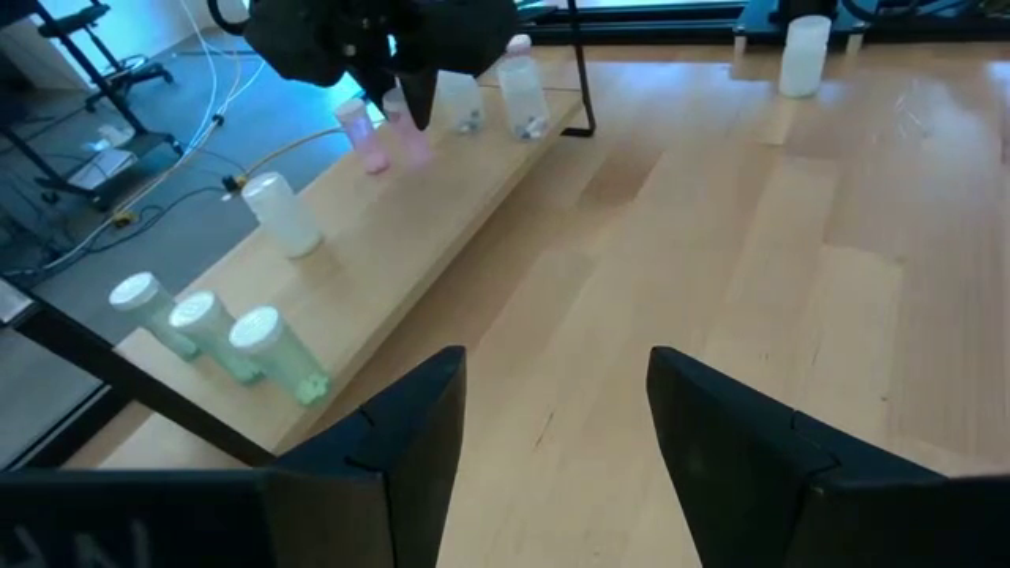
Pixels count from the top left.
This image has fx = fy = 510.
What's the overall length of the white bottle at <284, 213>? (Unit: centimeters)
6.7
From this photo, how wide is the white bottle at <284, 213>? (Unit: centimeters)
3.4
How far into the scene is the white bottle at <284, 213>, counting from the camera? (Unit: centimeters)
38.2
